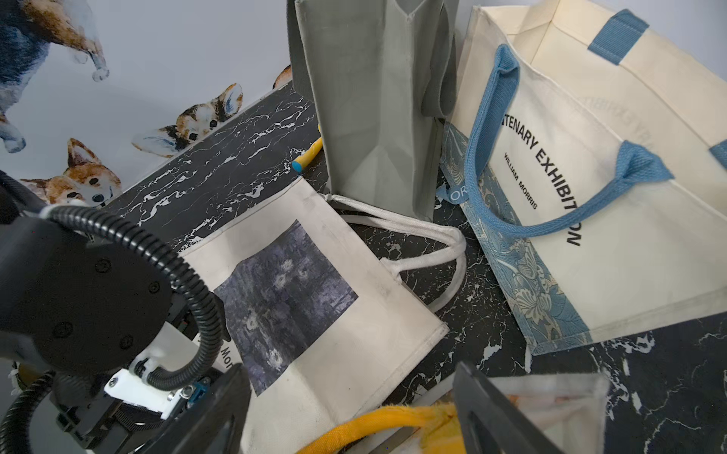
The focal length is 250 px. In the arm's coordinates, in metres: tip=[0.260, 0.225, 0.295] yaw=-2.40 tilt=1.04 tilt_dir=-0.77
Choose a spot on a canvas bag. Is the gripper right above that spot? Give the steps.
Canvas bag: at (584, 79)
Where the gripper would land: (376, 396)
Gap right in the image ≈ 0.260 m
Gap up in the image ≈ 0.291 m
Image right, in the arm's axes = (cos(yaw), sin(yaw)) = (cos(-2.40), sin(-2.40)) = (-0.737, -0.675)
Image up, in the arm's axes = (-sin(yaw), cos(yaw)) = (0.675, -0.737)
Move = gap right × image right + gap up × image up = 0.260 × (-0.737, -0.675) + 0.291 × (0.675, -0.737) = (0.005, -0.390) m
Goal = tip + move = (0.260, 0.225) + (0.005, -0.390) = (0.265, -0.165) m
Distance to move = √(0.005² + (-0.390)²) = 0.390 m
Lined up (within 0.02 m)? 0.390 ≥ 0.02, so no
